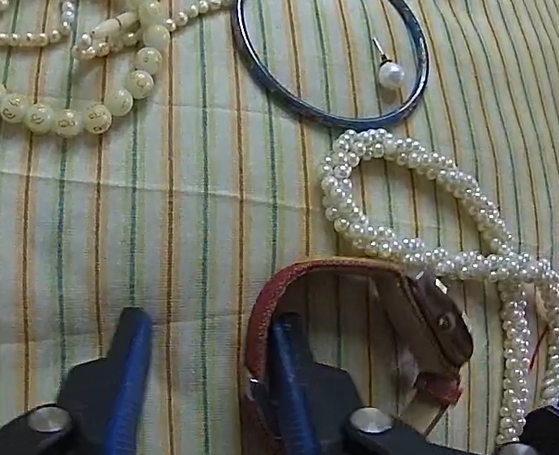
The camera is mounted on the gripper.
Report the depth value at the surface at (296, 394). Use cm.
I'd say 9 cm.
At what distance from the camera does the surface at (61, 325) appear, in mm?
It's about 111 mm away.
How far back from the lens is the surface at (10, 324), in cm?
About 11 cm.
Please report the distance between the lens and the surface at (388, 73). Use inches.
The surface at (388, 73) sits about 6 in away.
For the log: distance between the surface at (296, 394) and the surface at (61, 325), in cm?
Roughly 6 cm in a straight line.
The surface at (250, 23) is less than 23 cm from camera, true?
Yes
